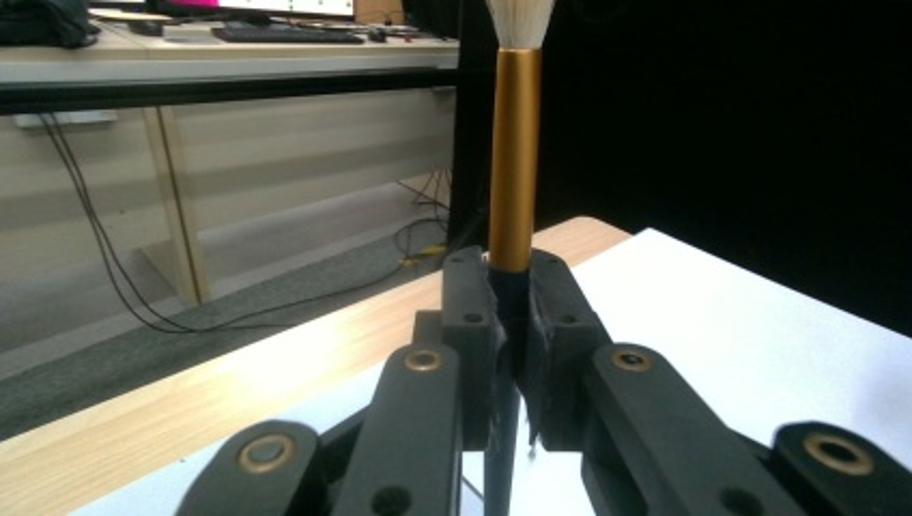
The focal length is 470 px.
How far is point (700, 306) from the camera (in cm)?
49.8
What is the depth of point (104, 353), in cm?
126.8
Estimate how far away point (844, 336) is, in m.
0.476
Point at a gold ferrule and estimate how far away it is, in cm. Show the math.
Position in the image: (517, 97)
Edge pixels: (510, 269), (519, 50)
Size in pixels = sqrt((519 - 510)^2 + (269 - 50)^2) = 219 px
Real size: about 4.1 cm
Depth = focal length * real size / size in pixels = 470 * 4.1 / 219 = 8.8 cm
